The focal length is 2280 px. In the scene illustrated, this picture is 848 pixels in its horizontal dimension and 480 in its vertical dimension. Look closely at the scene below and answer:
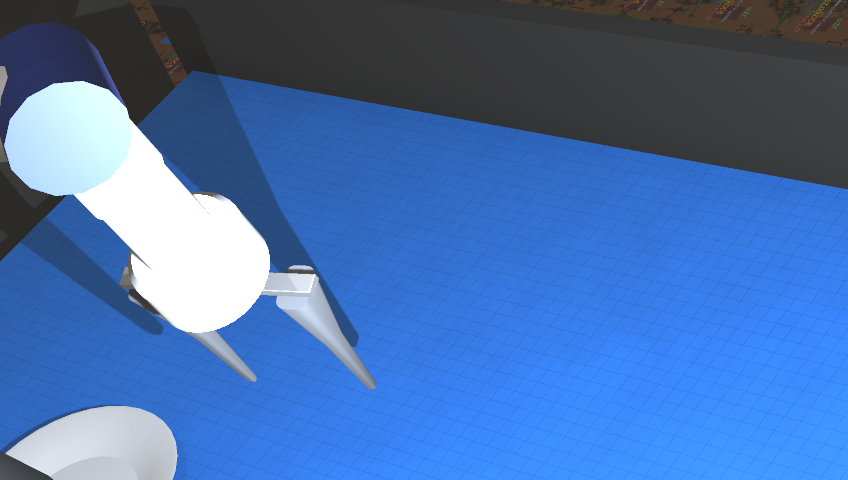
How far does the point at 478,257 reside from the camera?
182.1 centimetres

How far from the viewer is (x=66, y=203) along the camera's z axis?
6.889ft

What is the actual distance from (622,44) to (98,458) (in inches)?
20.61

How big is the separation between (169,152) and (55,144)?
3.434 ft

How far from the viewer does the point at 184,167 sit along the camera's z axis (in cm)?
207.5

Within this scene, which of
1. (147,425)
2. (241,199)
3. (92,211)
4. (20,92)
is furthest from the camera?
(241,199)

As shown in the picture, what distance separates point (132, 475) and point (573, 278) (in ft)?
1.226

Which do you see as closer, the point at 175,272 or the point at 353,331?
the point at 175,272

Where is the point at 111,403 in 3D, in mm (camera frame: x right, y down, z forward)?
(-254, 133, 1847)

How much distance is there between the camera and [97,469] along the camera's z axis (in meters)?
1.782

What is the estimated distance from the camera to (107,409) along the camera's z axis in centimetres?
180.9

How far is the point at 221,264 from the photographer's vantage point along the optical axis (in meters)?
1.179

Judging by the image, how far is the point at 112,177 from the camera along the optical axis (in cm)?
110.3

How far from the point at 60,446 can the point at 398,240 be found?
1.053 ft

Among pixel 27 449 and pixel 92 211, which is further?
pixel 27 449

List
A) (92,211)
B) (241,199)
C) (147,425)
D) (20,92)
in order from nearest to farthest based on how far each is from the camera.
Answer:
(20,92)
(92,211)
(147,425)
(241,199)

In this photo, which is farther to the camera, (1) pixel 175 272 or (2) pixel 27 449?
(2) pixel 27 449

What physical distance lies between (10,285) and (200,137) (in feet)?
0.735

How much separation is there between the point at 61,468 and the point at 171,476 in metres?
0.125

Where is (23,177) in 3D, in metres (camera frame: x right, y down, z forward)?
(-0.187, -0.029, 1.062)

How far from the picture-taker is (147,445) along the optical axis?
5.804ft

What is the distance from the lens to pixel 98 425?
180.6cm

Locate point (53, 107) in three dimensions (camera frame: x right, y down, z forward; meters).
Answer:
(-0.171, -0.061, 1.050)
